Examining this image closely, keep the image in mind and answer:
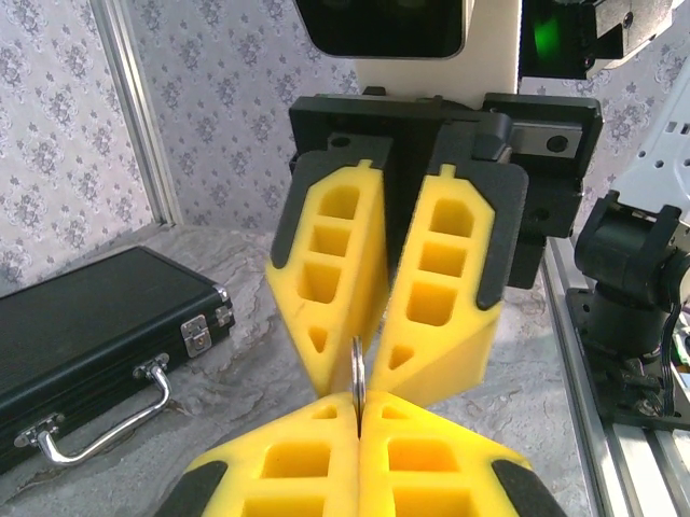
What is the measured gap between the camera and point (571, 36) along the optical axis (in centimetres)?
18.5

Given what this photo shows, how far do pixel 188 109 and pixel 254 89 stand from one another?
0.15m

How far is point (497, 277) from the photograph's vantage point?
0.326 ft

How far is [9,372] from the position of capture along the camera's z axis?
1.143 ft

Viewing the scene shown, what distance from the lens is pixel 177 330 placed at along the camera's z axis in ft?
1.36

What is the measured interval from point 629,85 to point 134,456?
719 millimetres

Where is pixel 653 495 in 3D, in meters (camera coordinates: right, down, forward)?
(0.209, 0.163, 0.288)

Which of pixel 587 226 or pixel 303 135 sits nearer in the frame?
pixel 303 135

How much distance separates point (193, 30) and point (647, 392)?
807mm

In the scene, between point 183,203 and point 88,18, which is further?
point 183,203

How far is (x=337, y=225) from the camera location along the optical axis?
0.11m

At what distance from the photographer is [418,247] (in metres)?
0.11

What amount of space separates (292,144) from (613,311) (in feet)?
1.88

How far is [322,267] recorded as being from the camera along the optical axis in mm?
111

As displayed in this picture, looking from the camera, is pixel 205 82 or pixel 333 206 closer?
pixel 333 206

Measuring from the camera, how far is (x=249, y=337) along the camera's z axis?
0.47 meters

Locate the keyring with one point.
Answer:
[357, 371]

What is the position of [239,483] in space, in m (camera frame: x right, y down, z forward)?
(-0.016, 0.032, 0.060)
